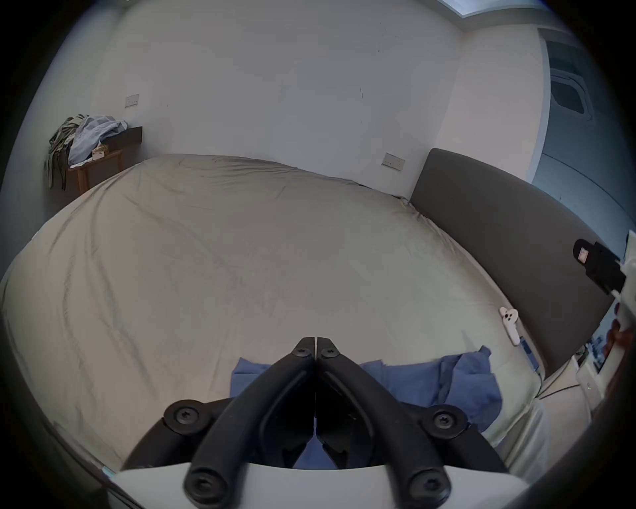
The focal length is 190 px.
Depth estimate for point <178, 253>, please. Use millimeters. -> Around 321 millimeters
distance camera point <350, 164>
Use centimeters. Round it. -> Around 124 centimeters
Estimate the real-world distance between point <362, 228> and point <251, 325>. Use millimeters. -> Around 522 millimeters
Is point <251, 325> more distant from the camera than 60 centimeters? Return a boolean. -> False
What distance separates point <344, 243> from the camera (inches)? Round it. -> Around 21 inches
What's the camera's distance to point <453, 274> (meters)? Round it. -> Around 0.58 meters
